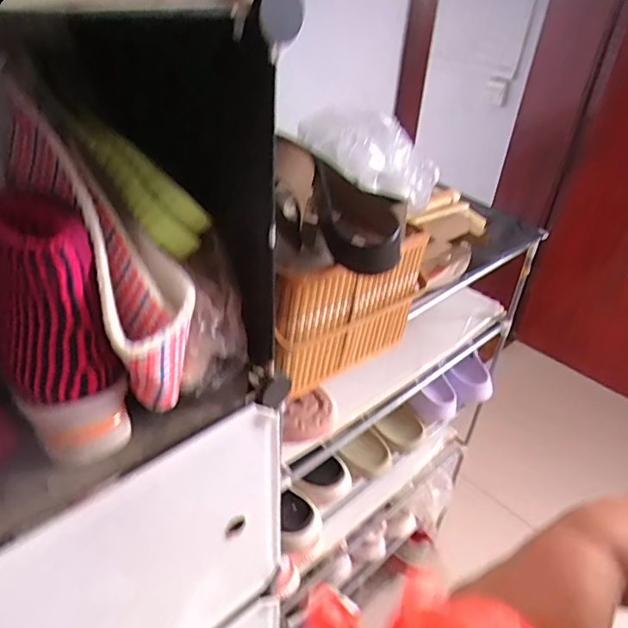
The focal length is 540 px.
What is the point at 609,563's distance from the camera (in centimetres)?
26.7

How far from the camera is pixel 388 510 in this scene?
44.52 inches

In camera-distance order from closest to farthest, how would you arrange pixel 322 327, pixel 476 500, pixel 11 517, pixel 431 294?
pixel 11 517 < pixel 322 327 < pixel 431 294 < pixel 476 500

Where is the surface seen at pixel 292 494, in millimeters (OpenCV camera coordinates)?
(-32, 273, 815)

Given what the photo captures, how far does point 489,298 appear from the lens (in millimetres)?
1046

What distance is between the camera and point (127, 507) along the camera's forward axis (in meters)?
0.438

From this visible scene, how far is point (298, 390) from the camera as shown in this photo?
55.3 cm

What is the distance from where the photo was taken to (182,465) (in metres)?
0.460

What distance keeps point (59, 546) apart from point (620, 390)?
2.110 meters

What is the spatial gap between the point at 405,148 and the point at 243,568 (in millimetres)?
525

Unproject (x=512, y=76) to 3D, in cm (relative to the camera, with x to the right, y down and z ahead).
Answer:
(73.9, -88.3, 201.5)

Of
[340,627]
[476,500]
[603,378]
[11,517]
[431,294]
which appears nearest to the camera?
[340,627]

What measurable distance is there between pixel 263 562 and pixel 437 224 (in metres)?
0.542

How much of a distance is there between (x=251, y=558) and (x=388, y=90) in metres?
0.878

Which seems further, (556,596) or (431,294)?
(431,294)

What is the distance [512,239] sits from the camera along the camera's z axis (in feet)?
3.032

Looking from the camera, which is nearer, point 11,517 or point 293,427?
point 11,517

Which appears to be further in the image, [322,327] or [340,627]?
[322,327]

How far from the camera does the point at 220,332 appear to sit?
1.476 feet

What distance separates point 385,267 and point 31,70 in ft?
1.123

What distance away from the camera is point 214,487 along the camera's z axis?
0.506 meters

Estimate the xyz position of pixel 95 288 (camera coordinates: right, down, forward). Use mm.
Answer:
(-151, -18, 376)

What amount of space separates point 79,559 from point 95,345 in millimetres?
179
